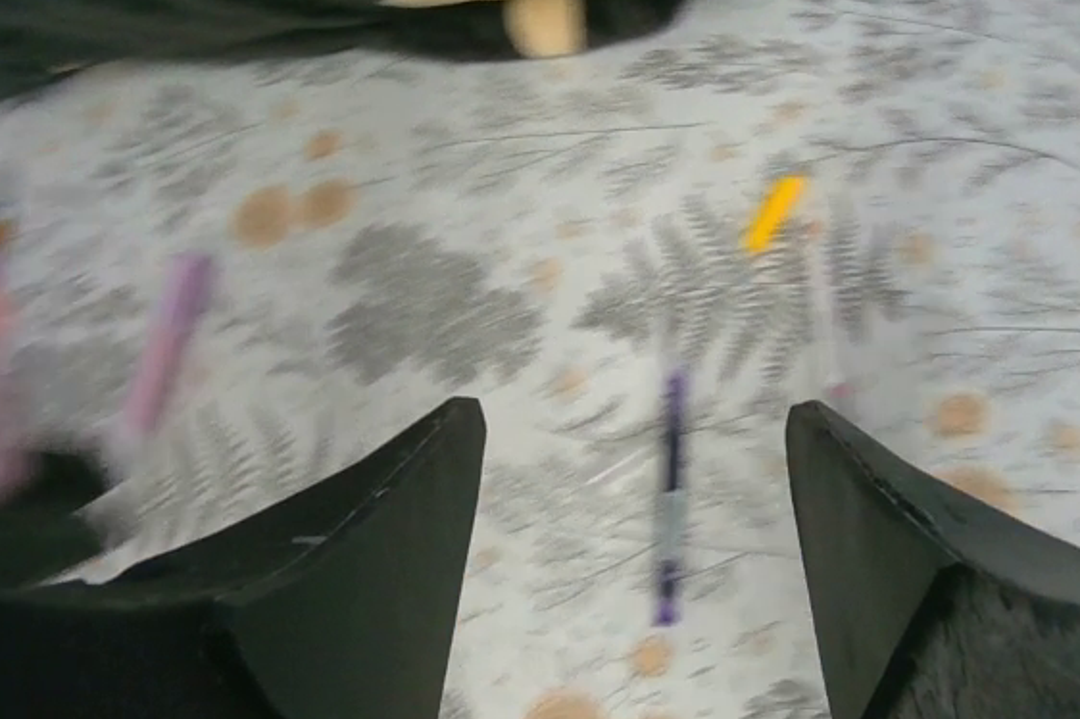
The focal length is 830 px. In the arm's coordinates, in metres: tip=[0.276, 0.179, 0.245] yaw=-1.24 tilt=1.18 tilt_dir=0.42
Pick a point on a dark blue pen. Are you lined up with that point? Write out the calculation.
Dark blue pen: at (673, 489)
Going straight down, the gripper lands at: (755, 507)
Gap right in the picture ≈ -0.037 m
Gap up in the picture ≈ 0.009 m
Picture right, in the arm's axes = (cos(yaw), sin(yaw)) = (cos(-1.24), sin(-1.24)) = (0.325, -0.946)
Picture up, in the arm's axes = (-sin(yaw), cos(yaw)) = (0.946, 0.325)
Move = gap right × picture right + gap up × picture up = -0.037 × (0.325, -0.946) + 0.009 × (0.946, 0.325) = (-0.004, 0.038) m
Goal = tip + move = (0.276, 0.179) + (-0.004, 0.038) = (0.272, 0.217) m
Distance to move = √((-0.004)² + 0.038²) = 0.038 m
Lined up (within 0.02 m)? 0.038 ≥ 0.02, so no
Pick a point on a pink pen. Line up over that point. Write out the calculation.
Pink pen: at (185, 295)
Going straight down, the gripper lands at: (755, 507)
Gap right in the picture ≈ -0.319 m
Gap up in the picture ≈ 0.124 m
Picture right, in the arm's axes = (cos(yaw), sin(yaw)) = (cos(-1.24), sin(-1.24)) = (0.325, -0.946)
Picture up, in the arm's axes = (-sin(yaw), cos(yaw)) = (0.946, 0.325)
Move = gap right × picture right + gap up × picture up = -0.319 × (0.325, -0.946) + 0.124 × (0.946, 0.325) = (0.014, 0.342) m
Goal = tip + move = (0.276, 0.179) + (0.014, 0.342) = (0.290, 0.521) m
Distance to move = √(0.014² + 0.342²) = 0.342 m
Lined up to begin with (within 0.02 m)? 0.342 ≥ 0.02, so no
